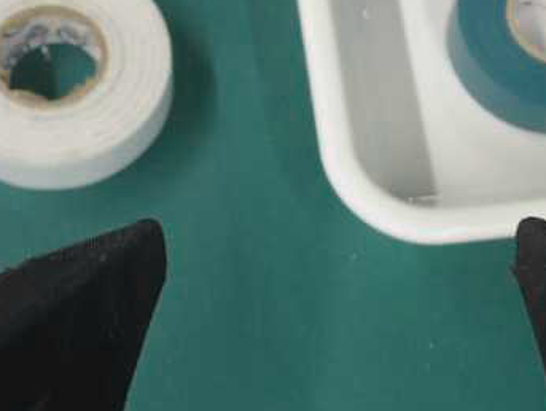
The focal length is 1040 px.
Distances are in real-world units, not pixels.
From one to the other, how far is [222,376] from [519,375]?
0.09 meters

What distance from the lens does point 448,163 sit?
0.34 meters

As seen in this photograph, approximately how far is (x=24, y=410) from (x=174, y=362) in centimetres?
20.7

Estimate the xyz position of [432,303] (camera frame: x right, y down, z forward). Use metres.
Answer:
(0.050, 0.031, 0.324)

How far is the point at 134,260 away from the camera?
142 millimetres

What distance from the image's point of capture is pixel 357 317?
1.053 feet

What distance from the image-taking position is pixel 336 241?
330 millimetres

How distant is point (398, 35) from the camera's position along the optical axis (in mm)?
360

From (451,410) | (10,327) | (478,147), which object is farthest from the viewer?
(478,147)

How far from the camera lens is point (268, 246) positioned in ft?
1.08

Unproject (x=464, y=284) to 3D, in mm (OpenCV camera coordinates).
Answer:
(61, 25, 326)

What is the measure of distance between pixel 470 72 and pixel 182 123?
0.319 ft

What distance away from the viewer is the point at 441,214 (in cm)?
29.1

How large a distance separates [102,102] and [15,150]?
29 millimetres

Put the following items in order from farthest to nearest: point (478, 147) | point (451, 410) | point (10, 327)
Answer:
1. point (478, 147)
2. point (451, 410)
3. point (10, 327)

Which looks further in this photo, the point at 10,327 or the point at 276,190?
the point at 276,190

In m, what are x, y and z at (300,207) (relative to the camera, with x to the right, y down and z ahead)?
(0.009, 0.001, 0.334)

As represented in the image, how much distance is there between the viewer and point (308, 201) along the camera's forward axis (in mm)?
335

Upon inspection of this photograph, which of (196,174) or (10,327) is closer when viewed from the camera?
(10,327)

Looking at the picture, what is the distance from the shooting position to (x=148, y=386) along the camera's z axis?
1.018 feet

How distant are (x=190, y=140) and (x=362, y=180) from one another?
2.80 inches

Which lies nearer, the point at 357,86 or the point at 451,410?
the point at 451,410
